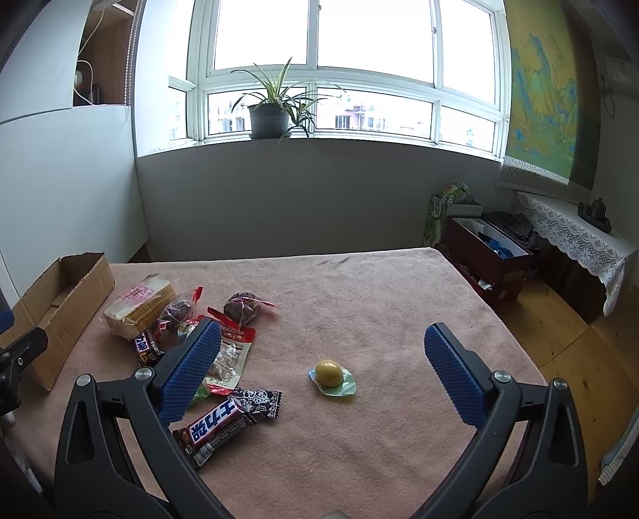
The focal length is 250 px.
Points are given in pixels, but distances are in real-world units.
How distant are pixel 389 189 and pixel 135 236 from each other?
3.105ft

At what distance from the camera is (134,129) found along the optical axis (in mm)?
608

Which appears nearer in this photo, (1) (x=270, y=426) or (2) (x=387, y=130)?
(1) (x=270, y=426)

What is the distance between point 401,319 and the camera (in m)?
0.301

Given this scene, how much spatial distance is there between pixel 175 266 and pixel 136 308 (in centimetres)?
17.5

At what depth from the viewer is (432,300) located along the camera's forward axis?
330mm

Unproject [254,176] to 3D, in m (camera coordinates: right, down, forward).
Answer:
(-0.219, -0.252, 0.771)

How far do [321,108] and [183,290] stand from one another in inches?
56.19

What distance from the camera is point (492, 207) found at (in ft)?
3.128

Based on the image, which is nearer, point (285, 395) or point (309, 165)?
point (285, 395)

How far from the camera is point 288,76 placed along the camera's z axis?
120.4 centimetres

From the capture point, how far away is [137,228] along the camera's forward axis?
0.713 meters

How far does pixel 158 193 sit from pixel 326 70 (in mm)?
1225

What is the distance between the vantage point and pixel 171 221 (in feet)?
2.595

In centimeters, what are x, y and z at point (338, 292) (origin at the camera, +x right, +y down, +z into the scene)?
(2.5, 5.8, 35.0)

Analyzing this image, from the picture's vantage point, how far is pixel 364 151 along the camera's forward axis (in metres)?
0.784

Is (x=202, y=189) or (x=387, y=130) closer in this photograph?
(x=202, y=189)
